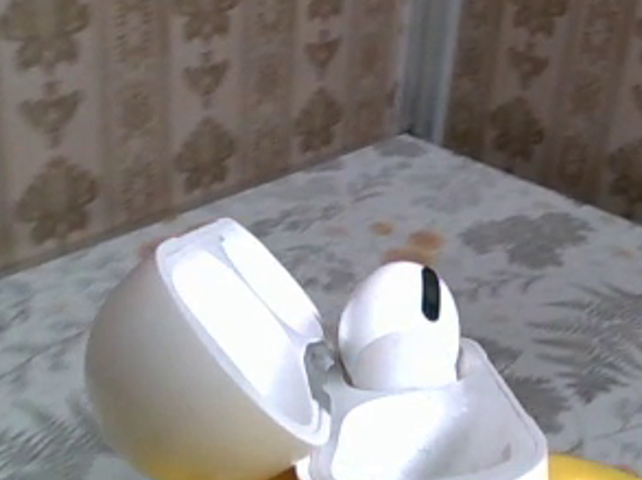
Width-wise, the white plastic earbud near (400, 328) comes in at 1.2 cm.
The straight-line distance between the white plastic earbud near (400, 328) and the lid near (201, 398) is 2.4 cm.
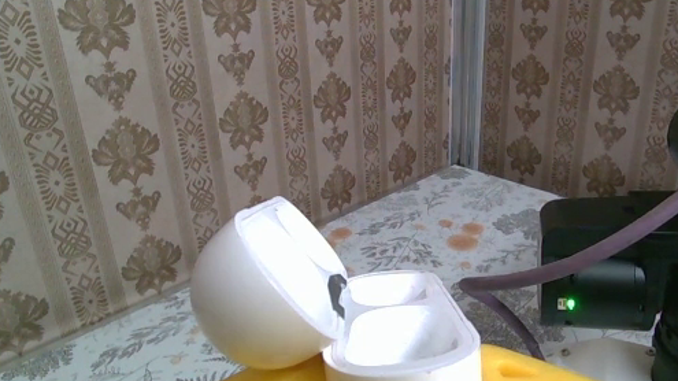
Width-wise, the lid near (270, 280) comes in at 2.0 cm.
